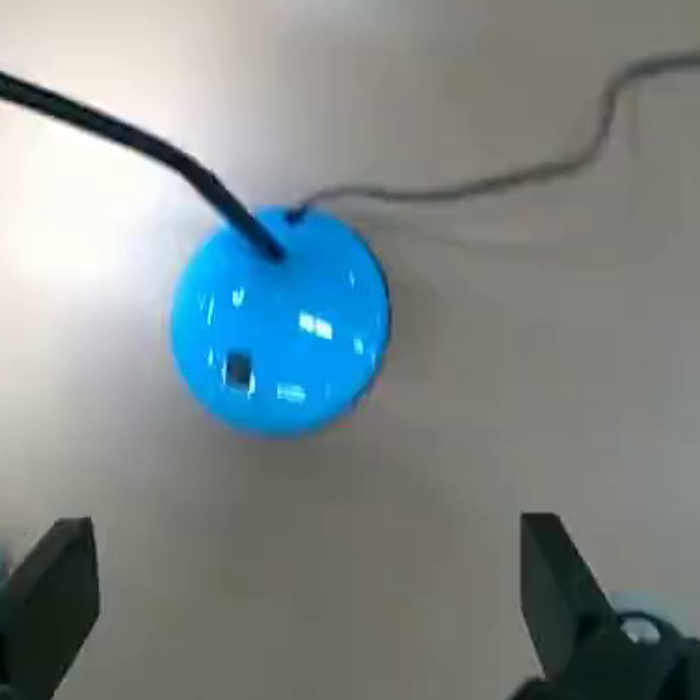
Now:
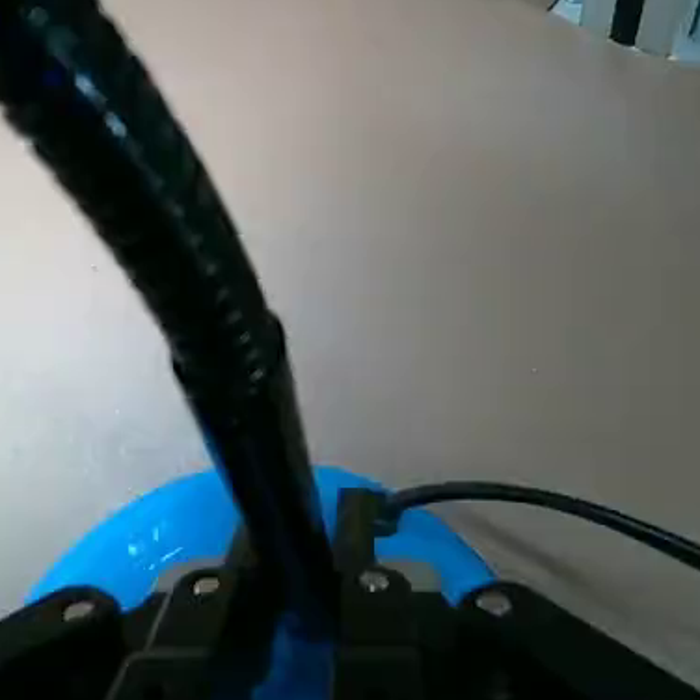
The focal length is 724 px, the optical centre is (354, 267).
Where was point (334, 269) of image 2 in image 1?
[250, 118]
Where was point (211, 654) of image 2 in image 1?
on the gripper
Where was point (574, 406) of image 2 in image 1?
[369, 153]
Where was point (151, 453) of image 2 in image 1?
[195, 226]
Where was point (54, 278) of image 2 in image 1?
[118, 161]
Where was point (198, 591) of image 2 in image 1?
on the gripper
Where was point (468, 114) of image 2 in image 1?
[298, 8]
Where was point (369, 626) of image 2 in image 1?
on the gripper
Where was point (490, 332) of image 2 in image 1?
[328, 129]
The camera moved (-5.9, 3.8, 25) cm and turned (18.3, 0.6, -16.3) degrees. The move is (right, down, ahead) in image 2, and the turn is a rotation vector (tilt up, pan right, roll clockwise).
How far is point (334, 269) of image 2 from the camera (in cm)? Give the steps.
Match in image 1: (250, 118)
Lens distortion: small
Corrected for the turn = (250, 118) rotated by (-18.3, -0.6, 16.3) degrees = (257, 325)
Shift in x = 257 - 334 = -77 px
Pixels from centre = 257 - 354 = -97 px
Depth = (focal length * move right - pixels from centre * move ahead) / shift = (724 * (-5.9) - (-97) * 25) / (-77) = (-4271.6 - (-2425)) / (-77) = -1846.6 / (-77) = 24.0 cm
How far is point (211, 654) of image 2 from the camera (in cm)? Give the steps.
Match in image 1: it moves with the camera, so can't triangulate
Depth ~ 8.9 cm
